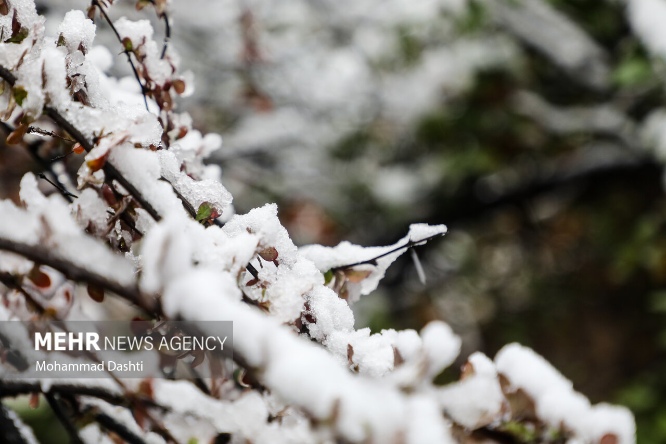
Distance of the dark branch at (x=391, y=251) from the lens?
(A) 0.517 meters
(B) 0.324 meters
(B) 0.324 meters
